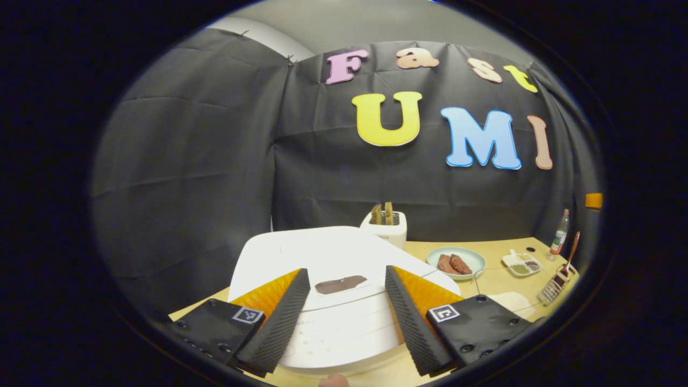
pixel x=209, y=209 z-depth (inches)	25.5
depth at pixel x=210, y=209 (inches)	25.7
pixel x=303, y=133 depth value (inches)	34.0
